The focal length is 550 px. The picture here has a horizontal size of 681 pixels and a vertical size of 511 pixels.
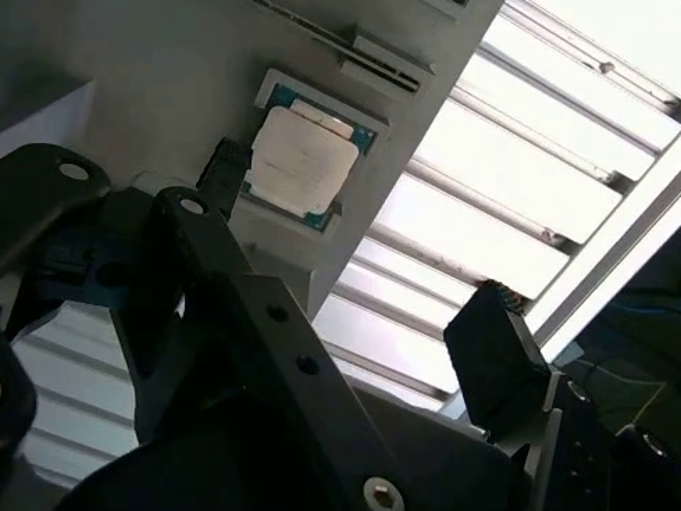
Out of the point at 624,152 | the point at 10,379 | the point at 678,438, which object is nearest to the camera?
the point at 10,379

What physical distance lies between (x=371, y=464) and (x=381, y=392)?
0.029 meters

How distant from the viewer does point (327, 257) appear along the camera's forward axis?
11.05 inches

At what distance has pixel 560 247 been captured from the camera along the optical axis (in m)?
0.287

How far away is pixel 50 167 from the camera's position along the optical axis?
9.6 cm

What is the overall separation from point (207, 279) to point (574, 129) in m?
0.218

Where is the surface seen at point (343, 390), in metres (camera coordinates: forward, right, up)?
(0.077, 0.000, -0.019)

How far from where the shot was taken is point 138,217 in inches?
4.16

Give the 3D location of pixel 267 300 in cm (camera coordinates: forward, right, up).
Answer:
(8.8, -1.2, -0.7)

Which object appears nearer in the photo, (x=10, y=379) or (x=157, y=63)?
(x=10, y=379)

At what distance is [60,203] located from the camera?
0.293 ft

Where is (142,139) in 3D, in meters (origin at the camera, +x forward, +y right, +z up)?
(0.250, -0.091, 0.053)

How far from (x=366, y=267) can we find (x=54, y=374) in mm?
204

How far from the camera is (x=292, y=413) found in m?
0.070

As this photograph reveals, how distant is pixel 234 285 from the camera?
8.8 cm

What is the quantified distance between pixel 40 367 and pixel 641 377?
139.3cm

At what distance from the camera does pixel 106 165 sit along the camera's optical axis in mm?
257

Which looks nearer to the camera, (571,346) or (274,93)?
(274,93)

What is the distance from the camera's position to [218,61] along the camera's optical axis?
0.232m

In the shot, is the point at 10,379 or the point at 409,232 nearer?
the point at 10,379

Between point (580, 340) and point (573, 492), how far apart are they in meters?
1.316

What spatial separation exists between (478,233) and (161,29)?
17.5cm

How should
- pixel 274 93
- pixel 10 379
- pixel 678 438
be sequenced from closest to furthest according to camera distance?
pixel 10 379
pixel 274 93
pixel 678 438
